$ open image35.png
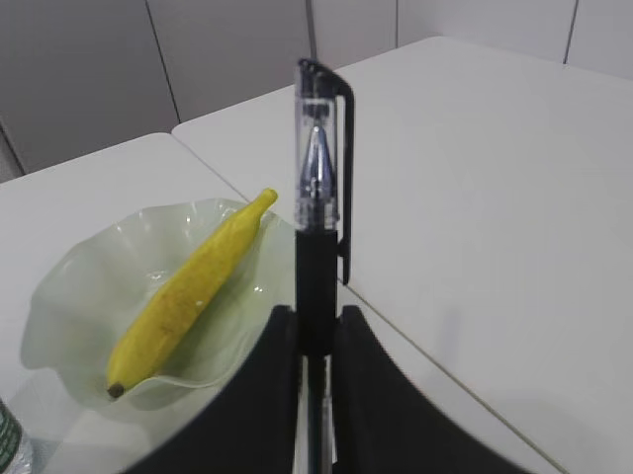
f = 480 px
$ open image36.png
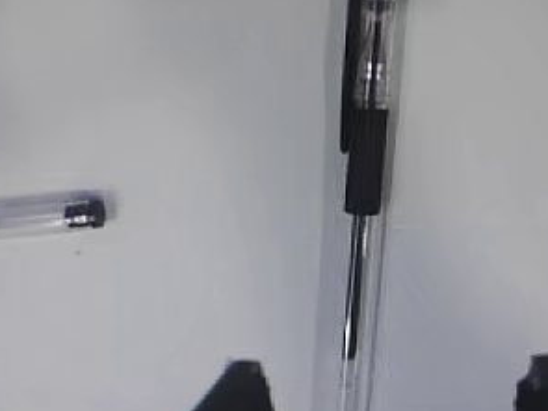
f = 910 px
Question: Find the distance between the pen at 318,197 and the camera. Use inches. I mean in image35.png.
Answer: Approximately 4.4 inches.

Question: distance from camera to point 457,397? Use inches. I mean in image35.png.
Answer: Approximately 13.3 inches.

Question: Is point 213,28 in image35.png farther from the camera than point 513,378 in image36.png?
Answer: Yes.

